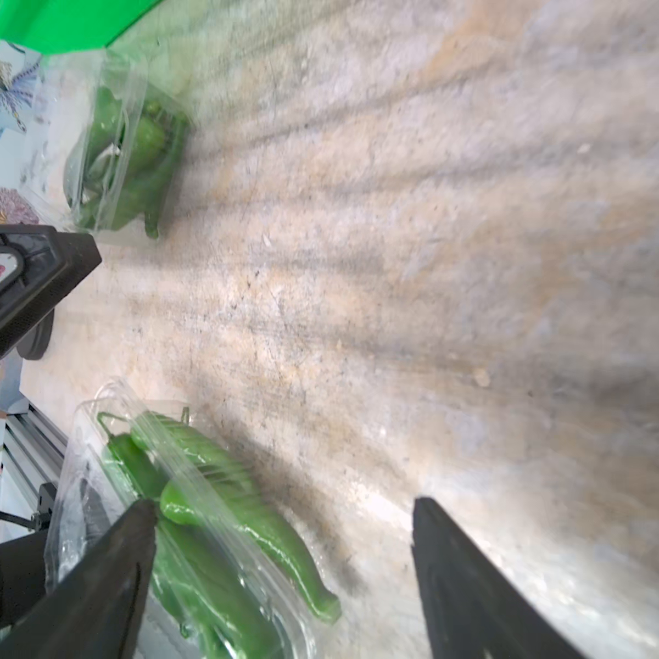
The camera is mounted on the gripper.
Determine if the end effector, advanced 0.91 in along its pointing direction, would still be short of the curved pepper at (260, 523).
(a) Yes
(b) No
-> a
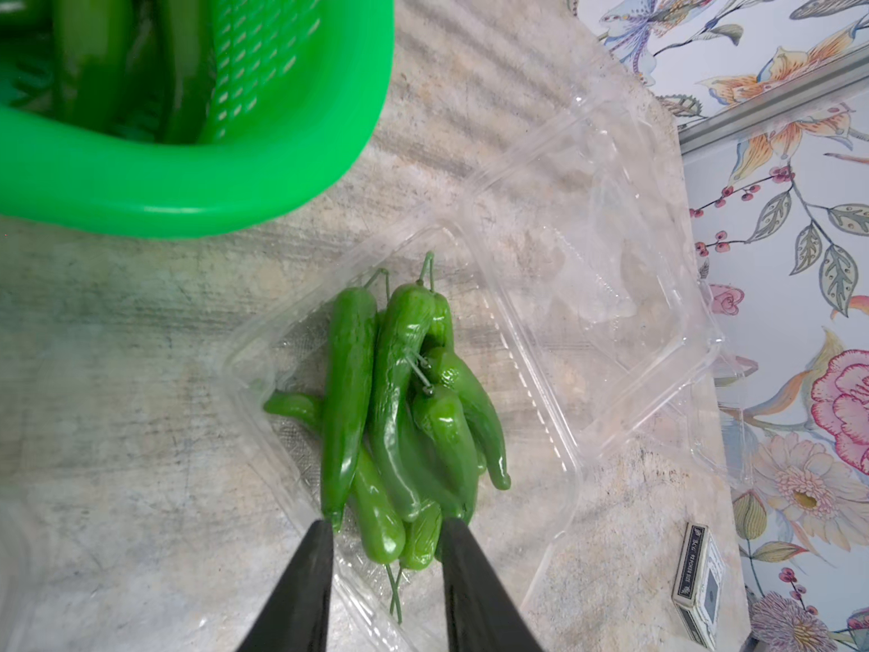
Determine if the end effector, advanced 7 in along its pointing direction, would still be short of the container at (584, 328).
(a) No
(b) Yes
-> b
